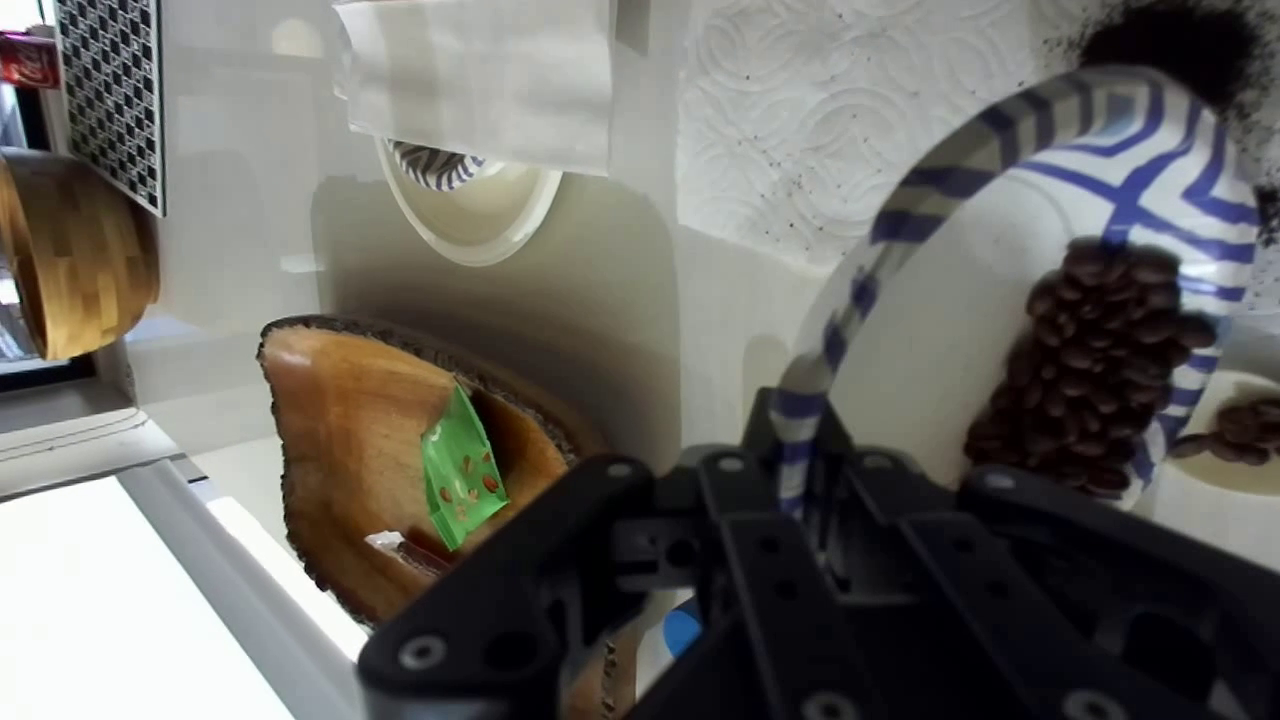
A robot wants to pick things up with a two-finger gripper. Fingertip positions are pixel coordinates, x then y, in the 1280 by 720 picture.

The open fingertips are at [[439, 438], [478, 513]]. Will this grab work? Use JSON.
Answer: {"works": false, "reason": "too_narrow"}

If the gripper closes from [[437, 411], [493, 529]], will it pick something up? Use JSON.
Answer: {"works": true}

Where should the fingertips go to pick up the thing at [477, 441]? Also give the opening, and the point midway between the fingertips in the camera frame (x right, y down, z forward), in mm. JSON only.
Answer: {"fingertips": [[435, 412], [490, 530]], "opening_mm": 90, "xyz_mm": [-126, 74, 504]}

